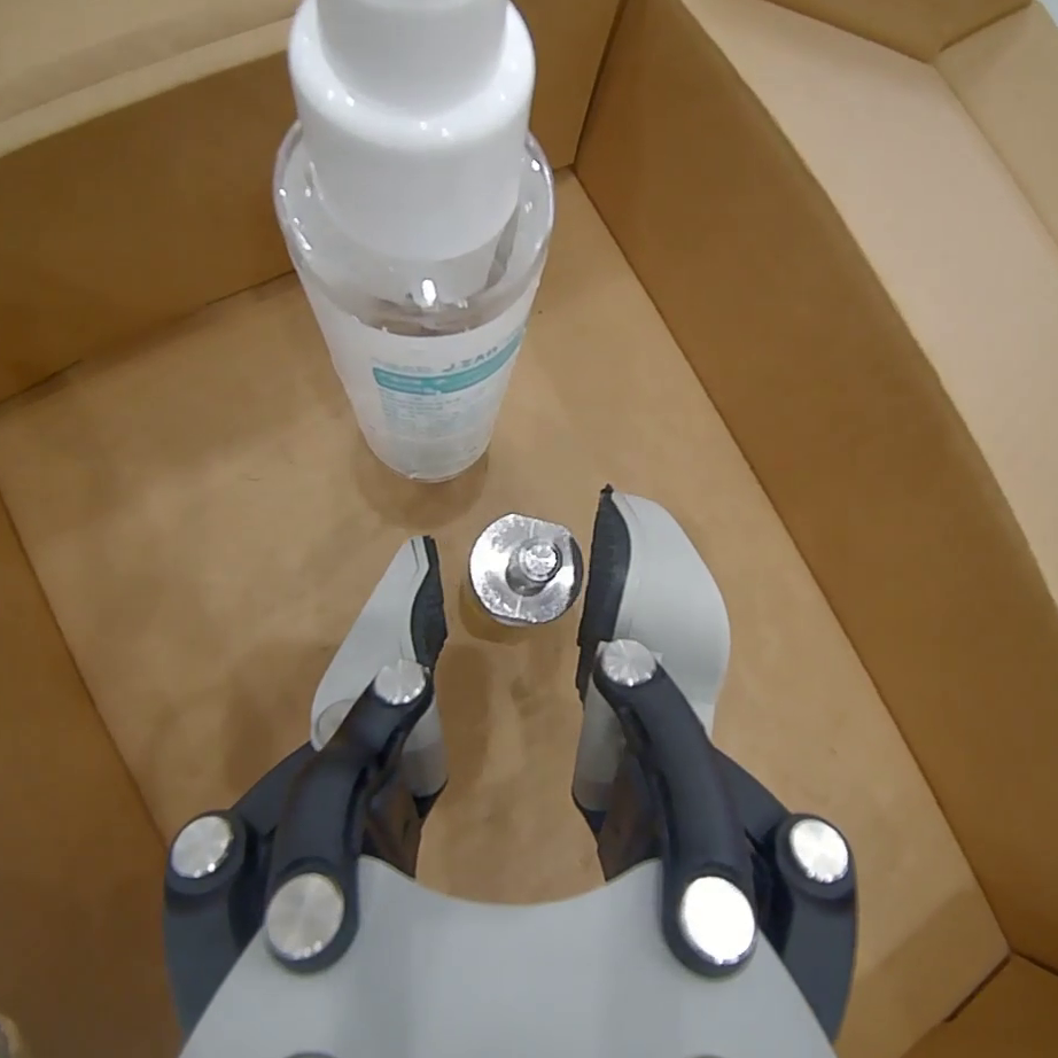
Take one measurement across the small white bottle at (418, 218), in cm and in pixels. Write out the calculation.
Physical span ~ 3.8 cm
Opposite edges: (279, 218), (552, 218)
Span in pixels = 552 - 279 = 273 px
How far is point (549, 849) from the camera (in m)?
0.154
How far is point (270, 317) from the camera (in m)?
0.164
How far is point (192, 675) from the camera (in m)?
0.147
